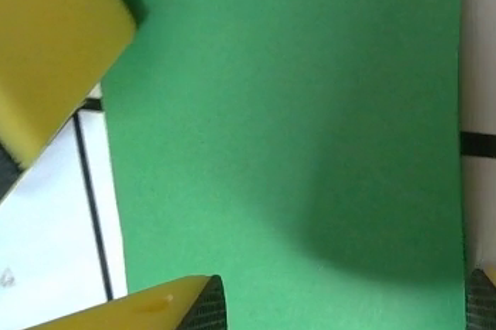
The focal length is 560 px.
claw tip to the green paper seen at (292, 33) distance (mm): 48
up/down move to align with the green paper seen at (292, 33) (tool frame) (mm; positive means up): 36
